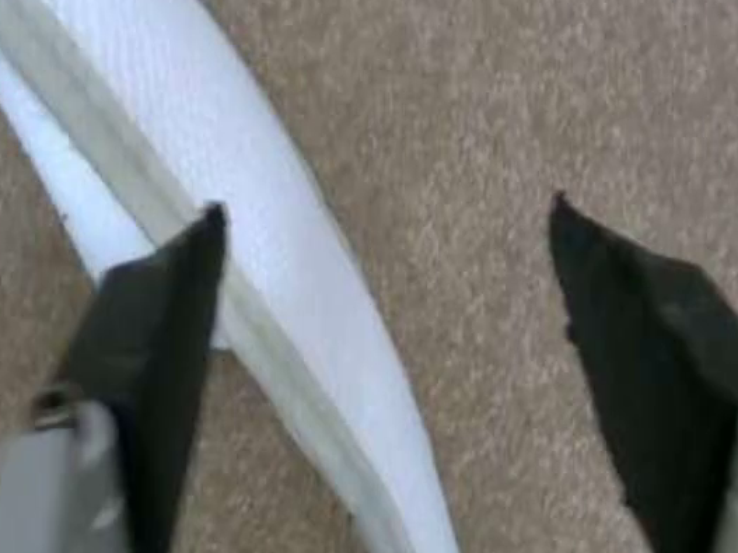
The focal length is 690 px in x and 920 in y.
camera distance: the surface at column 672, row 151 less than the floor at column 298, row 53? no
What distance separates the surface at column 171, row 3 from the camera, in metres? approximately 0.196 metres
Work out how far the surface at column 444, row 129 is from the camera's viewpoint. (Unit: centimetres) approximately 28.8 centimetres
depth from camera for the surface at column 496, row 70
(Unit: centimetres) approximately 30.0 centimetres
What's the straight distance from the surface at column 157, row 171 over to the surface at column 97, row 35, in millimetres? approximately 28 millimetres
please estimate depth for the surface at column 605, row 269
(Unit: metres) approximately 0.115 metres
